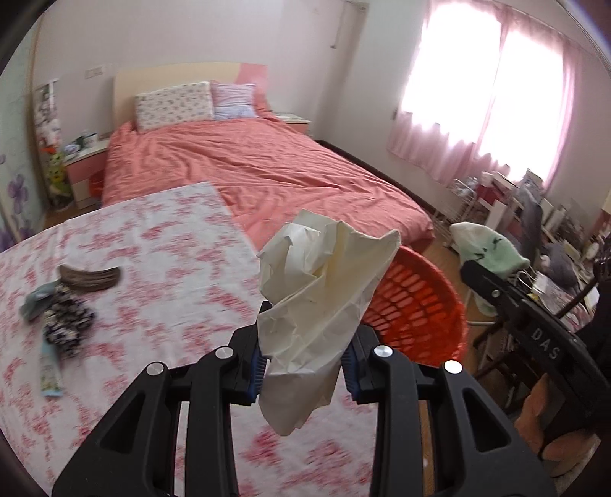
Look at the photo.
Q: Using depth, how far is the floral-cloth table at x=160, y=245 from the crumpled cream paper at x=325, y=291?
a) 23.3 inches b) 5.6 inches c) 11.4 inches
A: c) 11.4 inches
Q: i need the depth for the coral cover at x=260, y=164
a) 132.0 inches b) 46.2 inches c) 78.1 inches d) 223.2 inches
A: b) 46.2 inches
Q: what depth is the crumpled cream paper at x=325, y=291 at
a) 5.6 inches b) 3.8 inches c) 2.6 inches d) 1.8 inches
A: b) 3.8 inches
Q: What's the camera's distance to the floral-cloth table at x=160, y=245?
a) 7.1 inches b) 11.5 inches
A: b) 11.5 inches
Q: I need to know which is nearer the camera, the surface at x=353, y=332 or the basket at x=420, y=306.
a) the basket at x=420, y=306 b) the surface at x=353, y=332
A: b) the surface at x=353, y=332
